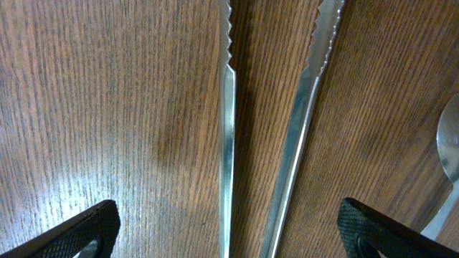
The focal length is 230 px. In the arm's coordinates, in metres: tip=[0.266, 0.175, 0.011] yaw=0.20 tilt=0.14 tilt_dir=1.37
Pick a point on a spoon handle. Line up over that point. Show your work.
Spoon handle: at (431, 231)
Spot straight below the gripper: (225, 181)
Gap right in the image ≈ 0.121 m
Gap up in the image ≈ -0.037 m
Image right, in the arm's axes = (cos(yaw), sin(yaw)) = (cos(0.20), sin(0.20)) = (0.980, 0.199)
Image up, in the arm's axes = (-sin(yaw), cos(yaw)) = (-0.199, 0.980)
Move = gap right · image right + gap up · image up = 0.121 · (0.980, 0.199) + (-0.037) · (-0.199, 0.980) = (0.126, -0.012) m
Target = tip + move = (0.266, 0.175) + (0.126, -0.012) = (0.392, 0.163) m
Distance to move = √(0.126² + (-0.012)²) = 0.127 m
Already lined up (within 0.02 m)? 0.127 ≥ 0.02, so no
